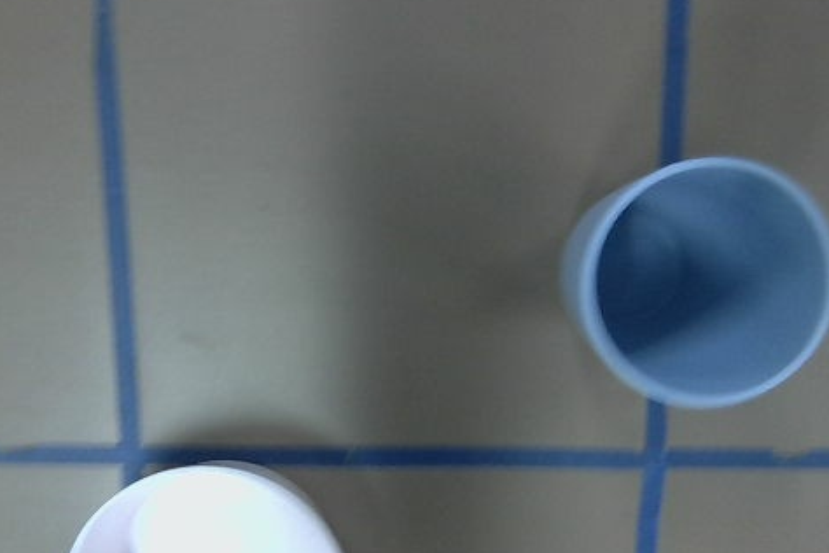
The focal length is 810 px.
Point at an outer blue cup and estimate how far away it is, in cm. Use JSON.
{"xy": [702, 272], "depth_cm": 33.9}
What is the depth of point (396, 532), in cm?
37.6
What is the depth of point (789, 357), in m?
0.26
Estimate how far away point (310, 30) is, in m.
0.34
